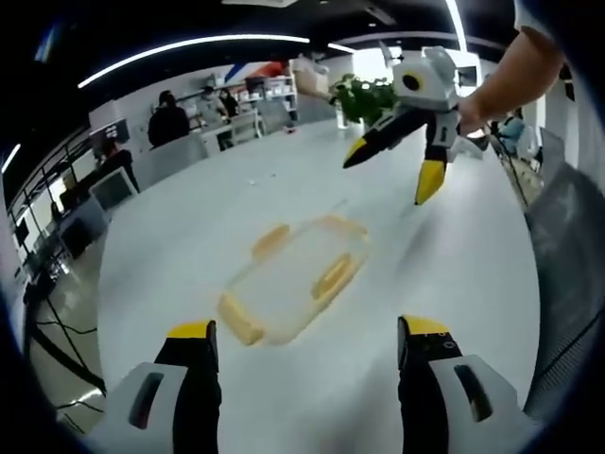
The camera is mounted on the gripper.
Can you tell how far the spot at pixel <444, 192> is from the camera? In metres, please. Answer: Roughly 0.337 m
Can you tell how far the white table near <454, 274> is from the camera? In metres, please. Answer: Roughly 0.188 m
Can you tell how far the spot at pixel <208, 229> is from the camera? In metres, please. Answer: Roughly 0.331 m
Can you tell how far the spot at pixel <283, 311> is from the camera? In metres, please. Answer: Roughly 0.190 m
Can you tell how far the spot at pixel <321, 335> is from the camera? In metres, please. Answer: Roughly 0.165 m
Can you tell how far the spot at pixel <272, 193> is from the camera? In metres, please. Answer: Roughly 0.408 m
